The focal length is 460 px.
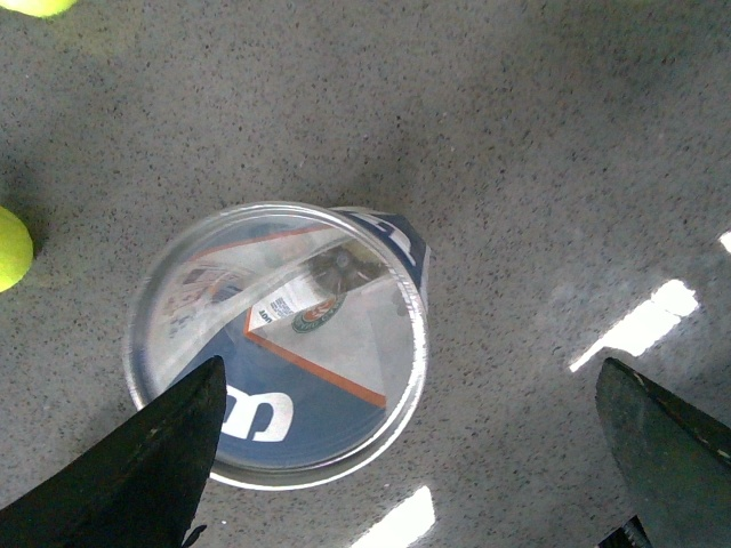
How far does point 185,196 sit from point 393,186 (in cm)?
14.6

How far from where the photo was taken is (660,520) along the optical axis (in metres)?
0.081

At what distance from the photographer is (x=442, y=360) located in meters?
0.321

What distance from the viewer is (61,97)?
0.319 m

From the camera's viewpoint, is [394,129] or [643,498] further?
[394,129]

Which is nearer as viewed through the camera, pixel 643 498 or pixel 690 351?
pixel 643 498

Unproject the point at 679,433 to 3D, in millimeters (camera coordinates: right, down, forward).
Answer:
(53, 26, 76)

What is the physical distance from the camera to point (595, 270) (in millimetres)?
309

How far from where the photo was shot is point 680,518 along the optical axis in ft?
0.252

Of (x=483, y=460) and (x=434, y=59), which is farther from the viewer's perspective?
(x=483, y=460)

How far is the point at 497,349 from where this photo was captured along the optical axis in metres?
0.318

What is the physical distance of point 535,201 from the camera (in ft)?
1.007

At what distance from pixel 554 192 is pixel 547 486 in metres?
0.209

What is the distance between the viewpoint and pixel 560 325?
0.314 m

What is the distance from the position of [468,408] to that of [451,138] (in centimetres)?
18.8

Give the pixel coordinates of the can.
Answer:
(286, 331)

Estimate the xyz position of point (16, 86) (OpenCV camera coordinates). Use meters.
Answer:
(-0.247, -0.138, 0.321)

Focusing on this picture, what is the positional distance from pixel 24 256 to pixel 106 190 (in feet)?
0.226
